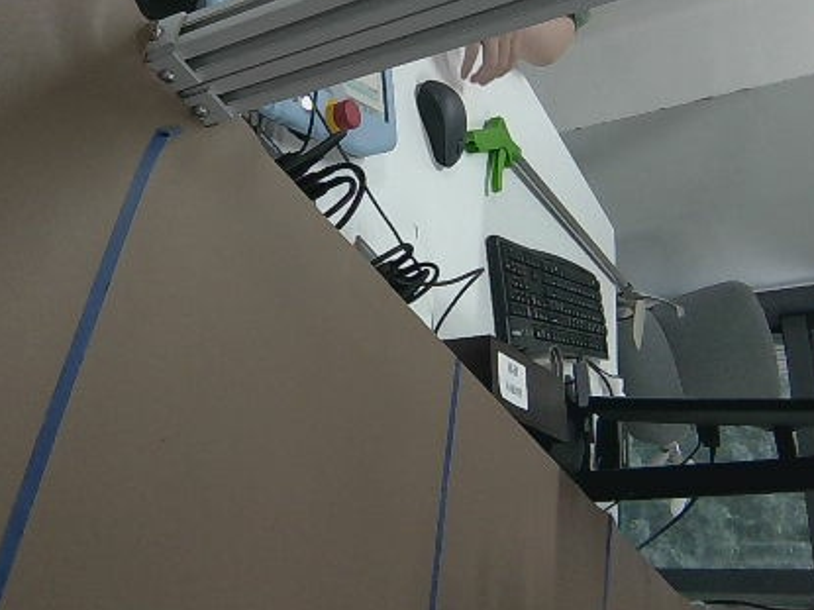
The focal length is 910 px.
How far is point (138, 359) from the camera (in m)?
0.482
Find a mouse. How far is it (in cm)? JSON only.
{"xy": [444, 114], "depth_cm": 109.3}
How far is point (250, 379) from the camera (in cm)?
55.8
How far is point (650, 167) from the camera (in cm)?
243.9
